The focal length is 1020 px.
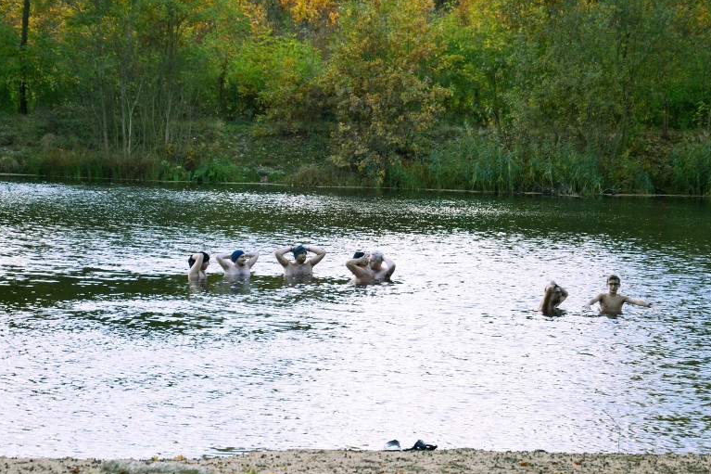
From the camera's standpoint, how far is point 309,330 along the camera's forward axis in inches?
662

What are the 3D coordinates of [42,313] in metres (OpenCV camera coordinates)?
(-5.31, 1.30, 17.35)

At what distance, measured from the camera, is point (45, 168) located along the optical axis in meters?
50.9

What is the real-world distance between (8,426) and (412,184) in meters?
40.4

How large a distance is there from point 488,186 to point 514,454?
1571 inches

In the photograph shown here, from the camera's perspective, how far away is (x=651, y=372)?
14478 millimetres

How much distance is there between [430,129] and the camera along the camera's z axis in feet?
184

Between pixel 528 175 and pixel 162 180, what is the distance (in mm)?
18322

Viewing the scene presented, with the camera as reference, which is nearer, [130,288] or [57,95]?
[130,288]

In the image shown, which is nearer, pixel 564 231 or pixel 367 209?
pixel 564 231

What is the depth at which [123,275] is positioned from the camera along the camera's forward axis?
21.8 metres

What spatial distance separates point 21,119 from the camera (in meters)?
56.9

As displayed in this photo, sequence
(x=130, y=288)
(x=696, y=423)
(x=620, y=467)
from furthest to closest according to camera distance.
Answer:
(x=130, y=288) → (x=696, y=423) → (x=620, y=467)

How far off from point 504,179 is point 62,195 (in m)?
20.6

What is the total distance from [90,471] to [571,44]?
4433 centimetres

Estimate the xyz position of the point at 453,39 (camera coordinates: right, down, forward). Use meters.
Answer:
(6.01, -12.07, 62.16)

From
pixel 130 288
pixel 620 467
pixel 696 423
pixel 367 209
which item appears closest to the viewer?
pixel 620 467

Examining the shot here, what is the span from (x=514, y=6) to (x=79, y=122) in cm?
2443

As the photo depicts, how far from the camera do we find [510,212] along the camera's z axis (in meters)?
38.2

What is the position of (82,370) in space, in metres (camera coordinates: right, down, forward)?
(-3.65, 1.79, 13.71)

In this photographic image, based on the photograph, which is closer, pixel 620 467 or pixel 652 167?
pixel 620 467

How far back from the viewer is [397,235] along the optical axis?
30.2m

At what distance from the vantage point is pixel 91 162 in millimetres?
51078
